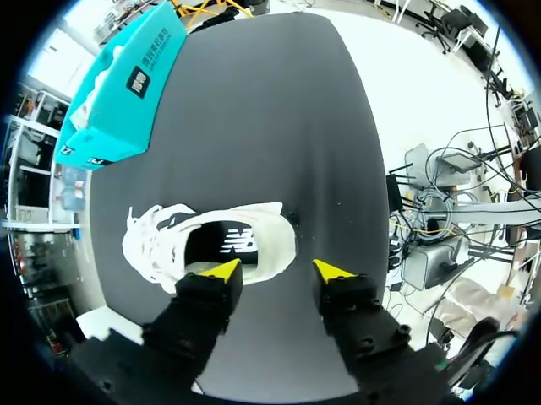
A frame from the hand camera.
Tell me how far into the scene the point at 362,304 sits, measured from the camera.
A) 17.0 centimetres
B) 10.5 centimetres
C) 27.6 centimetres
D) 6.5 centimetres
D) 6.5 centimetres
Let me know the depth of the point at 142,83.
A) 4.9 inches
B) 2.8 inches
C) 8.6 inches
C) 8.6 inches
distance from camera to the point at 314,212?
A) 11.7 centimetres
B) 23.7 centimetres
B) 23.7 centimetres
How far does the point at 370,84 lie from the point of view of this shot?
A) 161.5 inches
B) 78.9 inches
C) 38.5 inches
C) 38.5 inches
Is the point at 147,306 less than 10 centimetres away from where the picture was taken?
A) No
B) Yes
A) No
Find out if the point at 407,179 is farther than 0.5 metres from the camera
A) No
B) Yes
B) Yes
